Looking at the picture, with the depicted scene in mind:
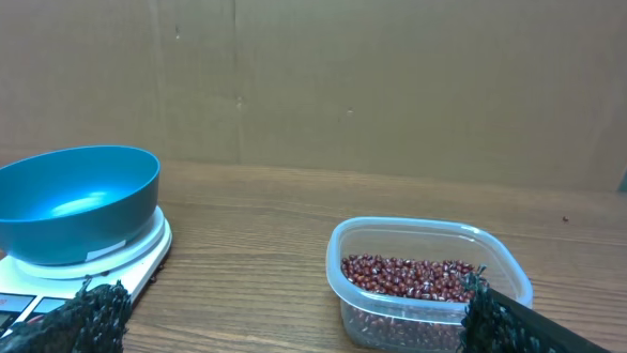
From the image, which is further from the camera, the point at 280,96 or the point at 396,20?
the point at 280,96

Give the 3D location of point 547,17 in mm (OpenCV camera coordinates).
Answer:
(335, -228, 507)

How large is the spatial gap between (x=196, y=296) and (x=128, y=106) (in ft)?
1.415

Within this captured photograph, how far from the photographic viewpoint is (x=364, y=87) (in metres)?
0.570

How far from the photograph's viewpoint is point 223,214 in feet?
1.568

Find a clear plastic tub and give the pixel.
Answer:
(424, 288)

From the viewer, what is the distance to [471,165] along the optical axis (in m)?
0.611

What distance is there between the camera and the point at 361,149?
24.18 inches

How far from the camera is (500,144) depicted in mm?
592

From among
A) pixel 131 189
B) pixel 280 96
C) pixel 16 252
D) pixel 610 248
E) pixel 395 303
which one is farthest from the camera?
pixel 280 96

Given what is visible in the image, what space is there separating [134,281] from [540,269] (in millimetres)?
437

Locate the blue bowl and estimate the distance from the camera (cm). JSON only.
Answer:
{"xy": [64, 202], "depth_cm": 39.2}

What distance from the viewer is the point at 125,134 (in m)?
0.641

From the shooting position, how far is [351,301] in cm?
25.8

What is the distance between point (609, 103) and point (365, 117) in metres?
0.372

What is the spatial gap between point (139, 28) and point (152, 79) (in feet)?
0.273

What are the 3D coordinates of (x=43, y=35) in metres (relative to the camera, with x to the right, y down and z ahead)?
(-0.465, -0.242, 0.576)

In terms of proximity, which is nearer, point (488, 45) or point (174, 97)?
point (488, 45)

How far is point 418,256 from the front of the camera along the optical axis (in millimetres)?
352
